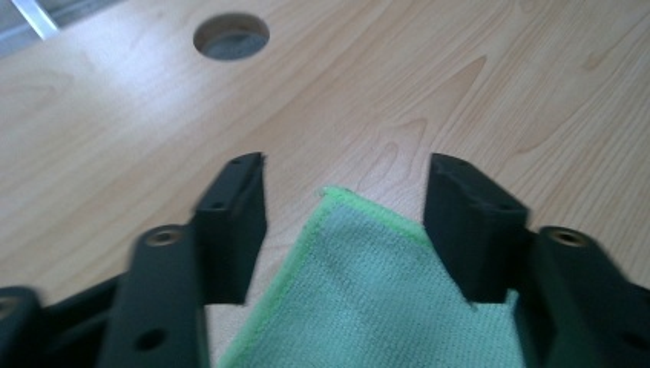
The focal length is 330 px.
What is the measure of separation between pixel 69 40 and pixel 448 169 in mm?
248

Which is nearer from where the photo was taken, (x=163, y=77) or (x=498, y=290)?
(x=498, y=290)

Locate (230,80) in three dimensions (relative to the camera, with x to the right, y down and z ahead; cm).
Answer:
(-5.6, -6.2, 19.8)

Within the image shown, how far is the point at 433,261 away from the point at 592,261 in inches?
3.26

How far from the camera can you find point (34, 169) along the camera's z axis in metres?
0.165

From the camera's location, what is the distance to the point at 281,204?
159 mm

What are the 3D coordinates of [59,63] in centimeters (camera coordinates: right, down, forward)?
(-16.3, -7.4, 20.2)

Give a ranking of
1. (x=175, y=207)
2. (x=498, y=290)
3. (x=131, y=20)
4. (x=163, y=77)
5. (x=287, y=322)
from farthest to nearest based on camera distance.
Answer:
(x=131, y=20)
(x=163, y=77)
(x=175, y=207)
(x=287, y=322)
(x=498, y=290)

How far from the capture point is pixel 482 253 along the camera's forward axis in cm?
7.8

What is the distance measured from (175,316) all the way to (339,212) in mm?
108

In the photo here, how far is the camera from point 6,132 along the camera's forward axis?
0.176m

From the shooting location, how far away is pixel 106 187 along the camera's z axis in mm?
161

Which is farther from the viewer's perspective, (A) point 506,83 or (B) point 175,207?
(A) point 506,83

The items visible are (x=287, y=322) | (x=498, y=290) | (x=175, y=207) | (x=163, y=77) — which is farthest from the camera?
(x=163, y=77)

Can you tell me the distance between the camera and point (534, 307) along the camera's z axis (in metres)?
0.070

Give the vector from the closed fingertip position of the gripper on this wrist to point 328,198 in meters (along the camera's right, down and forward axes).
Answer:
(-0.008, 0.005, 0.049)

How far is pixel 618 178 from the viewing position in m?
0.169

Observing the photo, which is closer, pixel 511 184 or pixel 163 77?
pixel 511 184

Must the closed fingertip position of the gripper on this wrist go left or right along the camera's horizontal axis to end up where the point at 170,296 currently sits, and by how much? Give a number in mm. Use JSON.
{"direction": "left", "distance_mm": 37}

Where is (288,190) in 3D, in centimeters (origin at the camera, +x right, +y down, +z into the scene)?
(-1.8, 0.3, 16.2)

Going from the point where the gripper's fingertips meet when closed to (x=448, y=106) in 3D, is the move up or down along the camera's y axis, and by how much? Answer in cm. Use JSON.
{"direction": "up", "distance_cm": 4.7}

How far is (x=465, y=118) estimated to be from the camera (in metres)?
0.187

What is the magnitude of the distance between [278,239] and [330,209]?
2.8 cm

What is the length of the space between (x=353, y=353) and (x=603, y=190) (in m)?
0.148

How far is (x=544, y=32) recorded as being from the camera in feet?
0.741

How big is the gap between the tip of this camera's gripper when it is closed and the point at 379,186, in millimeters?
56

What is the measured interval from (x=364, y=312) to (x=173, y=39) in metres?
0.202
